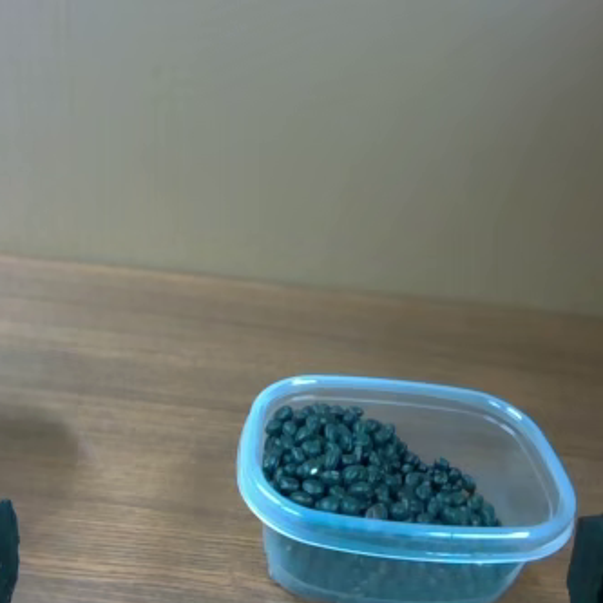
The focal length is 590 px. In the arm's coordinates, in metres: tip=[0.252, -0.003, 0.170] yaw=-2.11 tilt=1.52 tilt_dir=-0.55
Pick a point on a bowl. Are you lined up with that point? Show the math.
Bowl: pixel (355, 562)
Spot straight below the gripper: below the picture
Error right in the picture: about 0.038 m
Error up in the picture: about 0.114 m
Picture right, in the arm's axes = (cos(yaw), sin(yaw)) = (cos(-2.11), sin(-2.11)) = (-0.513, -0.858)
Picture up, in the arm's axes = (-sin(yaw), cos(yaw)) = (0.858, -0.513)
Move = error right * picture right + error up * picture up = 0.038 * (-0.513, -0.858) + 0.114 * (0.858, -0.513) = (0.078, -0.091) m
Target = tip + move = (0.252, -0.003) + (0.078, -0.091) = (0.330, -0.094) m
Length of the move = sqrt(0.078^2 + (-0.091)^2) = 0.120 m
Lined up (within 0.02 m)? 0.120 >= 0.02, so no
